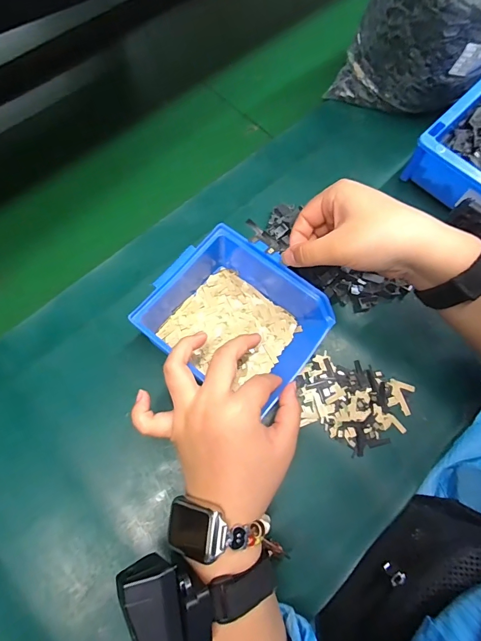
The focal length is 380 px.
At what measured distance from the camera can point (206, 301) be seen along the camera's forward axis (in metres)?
0.374

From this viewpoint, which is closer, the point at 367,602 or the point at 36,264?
the point at 367,602

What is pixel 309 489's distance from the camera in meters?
0.328

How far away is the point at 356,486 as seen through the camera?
0.330m

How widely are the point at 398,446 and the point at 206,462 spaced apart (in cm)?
18.8

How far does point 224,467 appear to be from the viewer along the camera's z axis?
251 millimetres

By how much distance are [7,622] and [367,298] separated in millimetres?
405

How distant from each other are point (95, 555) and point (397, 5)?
579 mm

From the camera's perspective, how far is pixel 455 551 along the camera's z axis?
0.991ft

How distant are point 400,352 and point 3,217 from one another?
0.451 metres

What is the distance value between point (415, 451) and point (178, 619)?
0.237 meters

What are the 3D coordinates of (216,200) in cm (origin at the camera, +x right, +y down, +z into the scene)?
(-2.6, -13.1, 41.4)

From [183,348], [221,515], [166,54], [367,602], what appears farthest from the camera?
[166,54]

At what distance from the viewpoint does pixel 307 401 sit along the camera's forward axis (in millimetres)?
350

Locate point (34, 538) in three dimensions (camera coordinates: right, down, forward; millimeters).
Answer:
(-167, 177, 309)

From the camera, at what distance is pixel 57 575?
0.978ft

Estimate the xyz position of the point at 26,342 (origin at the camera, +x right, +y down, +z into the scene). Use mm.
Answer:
(-196, 20, 349)

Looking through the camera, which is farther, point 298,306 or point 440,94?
point 440,94

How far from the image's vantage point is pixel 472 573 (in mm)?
282

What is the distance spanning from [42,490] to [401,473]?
0.309m

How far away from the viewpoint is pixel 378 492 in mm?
329

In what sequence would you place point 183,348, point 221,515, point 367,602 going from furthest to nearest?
1. point 367,602
2. point 183,348
3. point 221,515

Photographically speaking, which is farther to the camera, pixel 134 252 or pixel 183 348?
pixel 134 252
